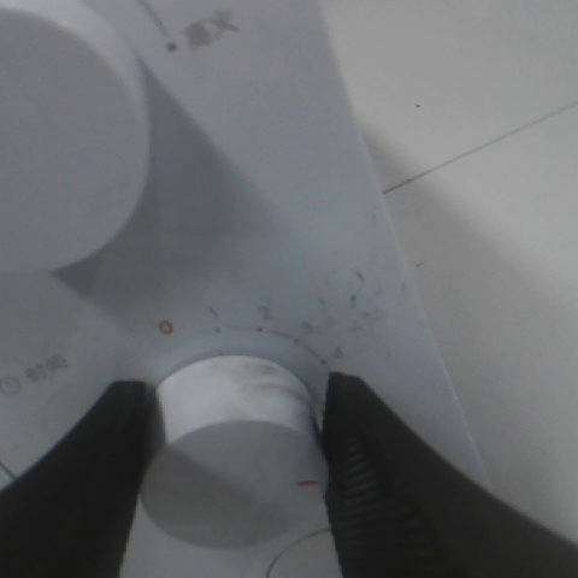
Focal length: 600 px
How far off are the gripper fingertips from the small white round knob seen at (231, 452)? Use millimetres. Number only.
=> 12
